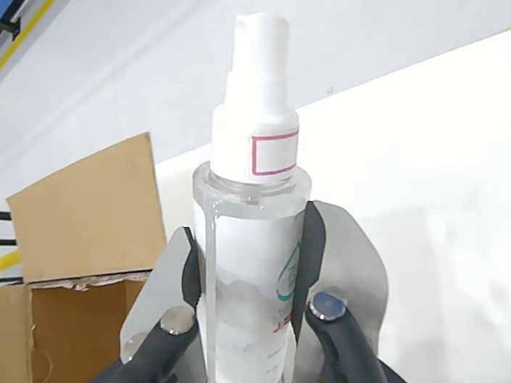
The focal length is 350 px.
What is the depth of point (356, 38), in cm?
100.9
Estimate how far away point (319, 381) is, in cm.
8.4
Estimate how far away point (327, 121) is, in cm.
39.4
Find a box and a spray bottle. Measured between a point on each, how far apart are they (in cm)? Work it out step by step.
Box: pixel (6, 351), depth ≈ 45.6 cm
Spray bottle: pixel (251, 191), depth ≈ 9.7 cm
Offset across the image ≈ 38.0 cm
Depth offset = 45.6 − 9.7 = 35.9 cm
Total distance = √(offset across the image² + depth offset²) = √(38.0² + 35.9²) = 52.3 cm
